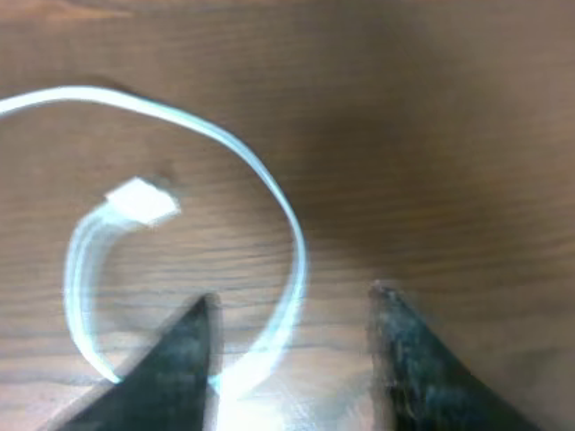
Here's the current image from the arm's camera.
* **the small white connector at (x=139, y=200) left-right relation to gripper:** left
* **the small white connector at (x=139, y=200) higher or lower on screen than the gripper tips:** higher
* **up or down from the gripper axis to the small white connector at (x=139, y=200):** down
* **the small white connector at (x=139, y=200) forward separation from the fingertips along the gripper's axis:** 0.117 meters
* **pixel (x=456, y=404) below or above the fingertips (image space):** below
